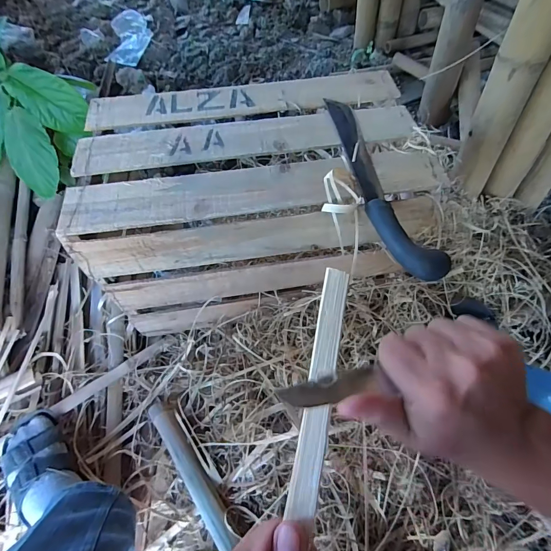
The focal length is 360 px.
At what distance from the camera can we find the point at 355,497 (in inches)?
22.86

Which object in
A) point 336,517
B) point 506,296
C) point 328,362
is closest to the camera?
point 328,362

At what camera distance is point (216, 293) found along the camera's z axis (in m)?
0.681

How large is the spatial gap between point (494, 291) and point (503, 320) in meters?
0.058

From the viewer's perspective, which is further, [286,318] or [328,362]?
[286,318]

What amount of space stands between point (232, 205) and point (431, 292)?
0.413 metres

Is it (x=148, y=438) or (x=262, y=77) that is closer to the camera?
(x=148, y=438)

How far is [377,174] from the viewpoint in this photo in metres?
0.551

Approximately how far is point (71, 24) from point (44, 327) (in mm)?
1477

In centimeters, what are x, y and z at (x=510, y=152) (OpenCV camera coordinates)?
(52.8, -27.6, 79.7)

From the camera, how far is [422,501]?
0.612 m

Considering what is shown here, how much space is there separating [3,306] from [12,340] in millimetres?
90

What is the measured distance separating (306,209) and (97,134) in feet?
1.345

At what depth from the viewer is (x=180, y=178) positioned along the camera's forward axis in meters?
0.566

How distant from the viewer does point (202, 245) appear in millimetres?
559

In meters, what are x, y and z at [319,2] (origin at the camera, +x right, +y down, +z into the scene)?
(0.196, -1.202, 1.565)

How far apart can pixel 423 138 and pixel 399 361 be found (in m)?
0.484

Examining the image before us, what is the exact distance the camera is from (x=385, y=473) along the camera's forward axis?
2.049ft

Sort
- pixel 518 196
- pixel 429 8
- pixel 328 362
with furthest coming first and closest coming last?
1. pixel 429 8
2. pixel 518 196
3. pixel 328 362

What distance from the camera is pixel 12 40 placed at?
1.398 metres

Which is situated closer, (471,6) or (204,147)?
(204,147)

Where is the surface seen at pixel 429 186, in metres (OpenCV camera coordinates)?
(0.235, -0.135, 0.542)

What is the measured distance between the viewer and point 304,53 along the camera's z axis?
4.698 feet
